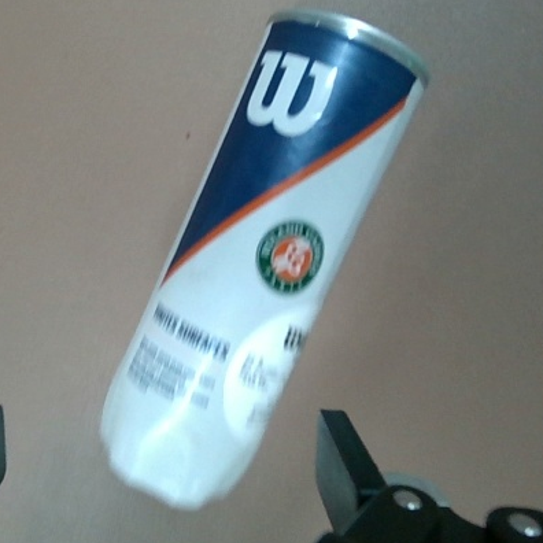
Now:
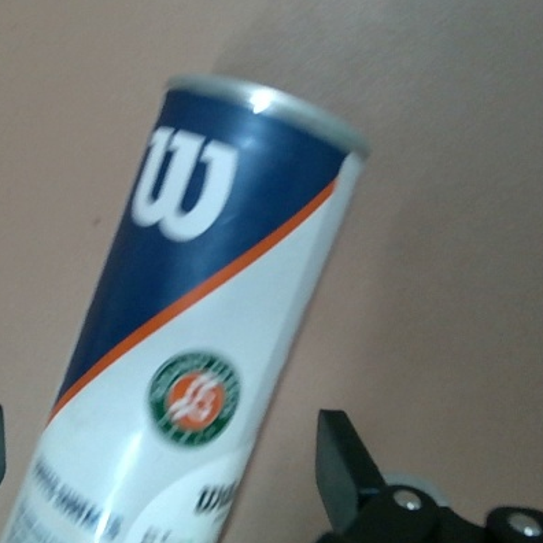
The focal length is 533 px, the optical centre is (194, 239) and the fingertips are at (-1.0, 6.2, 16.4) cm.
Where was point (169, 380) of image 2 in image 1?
[273, 242]
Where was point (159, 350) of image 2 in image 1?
[267, 219]
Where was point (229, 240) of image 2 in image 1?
[326, 138]
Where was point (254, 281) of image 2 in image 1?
[341, 171]
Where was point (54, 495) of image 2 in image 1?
[175, 328]
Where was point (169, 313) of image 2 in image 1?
[276, 191]
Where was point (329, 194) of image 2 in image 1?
[401, 108]
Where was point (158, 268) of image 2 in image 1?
[268, 157]
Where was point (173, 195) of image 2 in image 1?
[283, 102]
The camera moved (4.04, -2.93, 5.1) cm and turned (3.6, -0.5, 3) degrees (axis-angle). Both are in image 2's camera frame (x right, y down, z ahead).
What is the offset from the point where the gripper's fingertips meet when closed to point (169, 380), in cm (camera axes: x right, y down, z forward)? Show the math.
Match in image 1: (273, 242)
Lens distortion: small
With the camera's turn undone = (273, 242) rotated by (-3.6, 0.5, -3) degrees = (279, 271)
Shift in x = 279 − 169 = 110 px
Pixels from centre = 279 − 194 = 85 px
Depth = (focal length × move right − pixels from centre × move ahead) / shift = (533 × 4.04 − 85 × 5.1) / 110 = (2153.32 − 433.5) / 110 = 1719.82 / 110 = 15.6 cm
Right of the camera = (x − centre x) × depth / focal length = (169 − 194) × 15.6 / 533 = -0.7 cm
Down from the camera = (y − centre y) × depth / focal length = (380 − 239) × 15.6 / 533 = 4.1 cm
From the fingertips = (right, down, depth) − fingertips = (-0.7, 4.1, 15.6) − (-1.0, 6.2, 16.4) = (0.3, -2.1, -0.8) cm
If I closed now, would that point be between the fingertips? no
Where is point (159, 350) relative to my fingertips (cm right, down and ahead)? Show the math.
Match in image 1: (267, 219)
Lens distortion: small
With the camera's turn undone = (267, 219) rotated by (-3.6, 0.5, -3) degrees = (271, 249)
Shift in x = 271 − 159 = 112 px
Pixels from centre = 271 − 194 = 77 px
Depth = (focal length × move right − pixels from centre × move ahead) / shift = (533 × 4.04 − 77 × 5.1) / 112 = (2153.32 − 392.7) / 112 = 1760.62 / 112 = 15.7 cm
Right of the camera = (x − centre x) × depth / focal length = (159 − 194) × 15.7 / 533 = -1.0 cm
Down from the camera = (y − centre y) × depth / focal length = (350 − 239) × 15.7 / 533 = 3.3 cm
From the fingertips = (right, down, depth) − fingertips = (-1.0, 3.3, 15.7) − (-1.0, 6.2, 16.4) = (0.0, -2.9, -0.7) cm
If I closed now, would that point be between the fingertips? no
